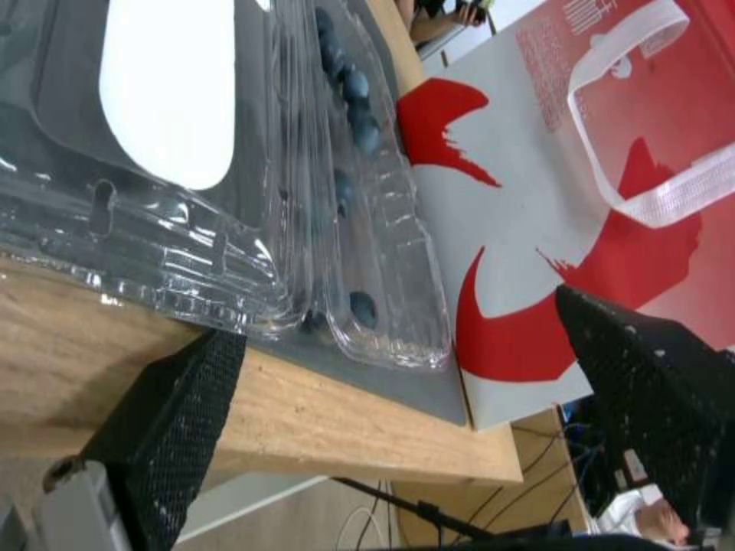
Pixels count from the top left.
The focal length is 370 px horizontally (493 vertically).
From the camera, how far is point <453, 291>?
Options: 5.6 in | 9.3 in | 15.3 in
15.3 in
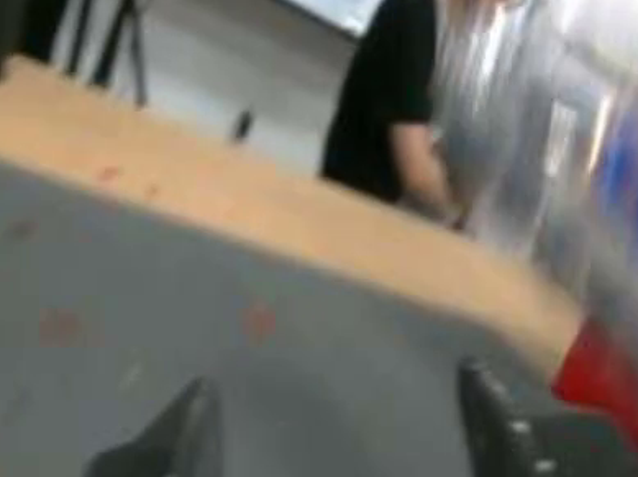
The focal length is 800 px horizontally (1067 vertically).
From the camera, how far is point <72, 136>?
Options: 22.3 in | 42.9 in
22.3 in
